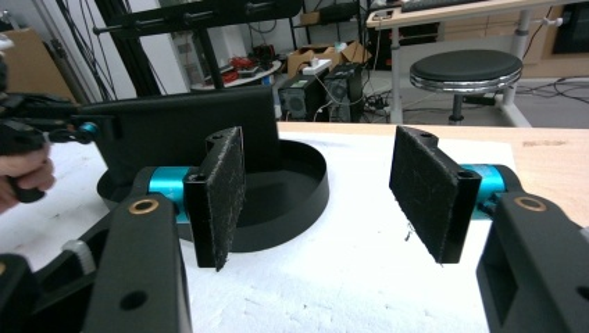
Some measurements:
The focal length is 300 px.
* **the surface at [146, 154] distance from lens:** 0.32 m
* **the surface at [468, 45] depth (from camera):** 1.53 m
* **the surface at [338, 38] to the surface at [146, 154] dist:** 3.26 m
* **point-to-point distance the surface at [568, 207]–the surface at [350, 70]:** 1.71 m
